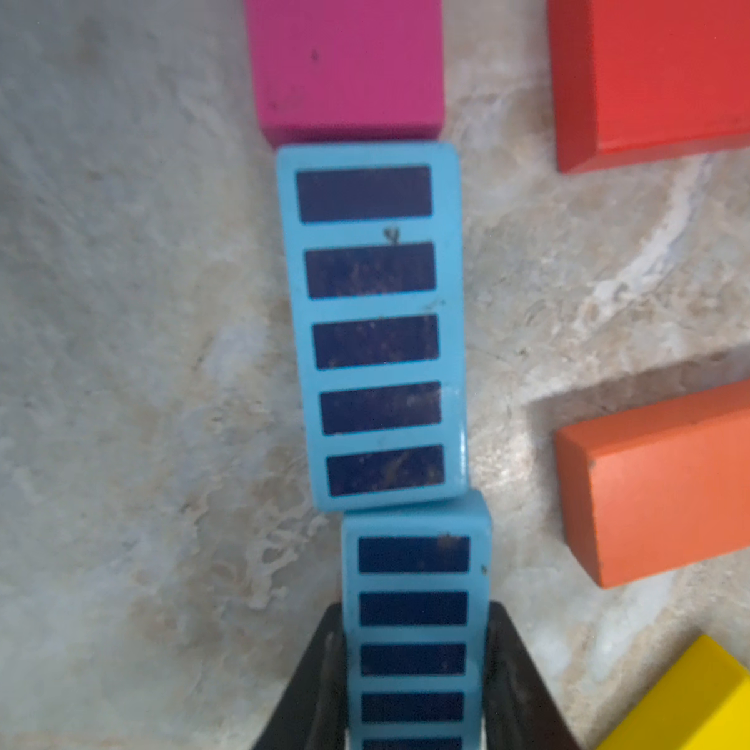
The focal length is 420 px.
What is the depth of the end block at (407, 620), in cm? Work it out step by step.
Physical size ~ 2.8 cm
Edges: (343, 620), (488, 620)
Apparent size = 488 - 343 = 145 px
Depth = focal length * physical size / apparent size = 420 * 2.8 / 145 = 8.1 cm
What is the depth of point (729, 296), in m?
0.09
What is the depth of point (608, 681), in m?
0.11
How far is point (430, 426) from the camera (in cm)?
7.6
